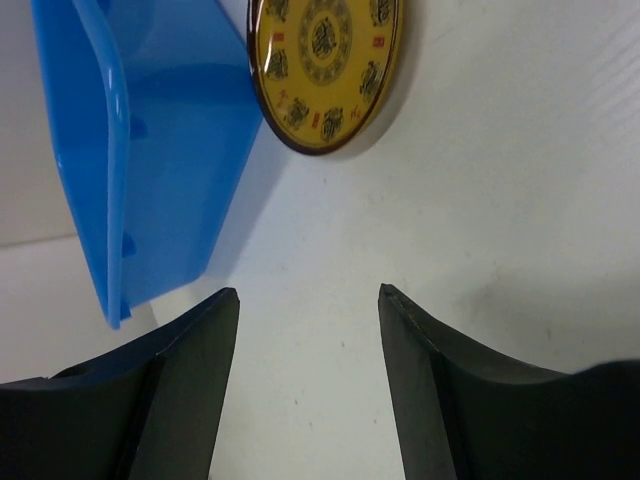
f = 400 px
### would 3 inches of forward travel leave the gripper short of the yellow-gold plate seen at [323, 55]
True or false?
True

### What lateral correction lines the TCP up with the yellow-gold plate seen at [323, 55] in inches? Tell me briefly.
Should be 0.3 inches right.

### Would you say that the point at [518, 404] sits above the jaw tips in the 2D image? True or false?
False.

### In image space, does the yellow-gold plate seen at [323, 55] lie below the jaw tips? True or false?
False.

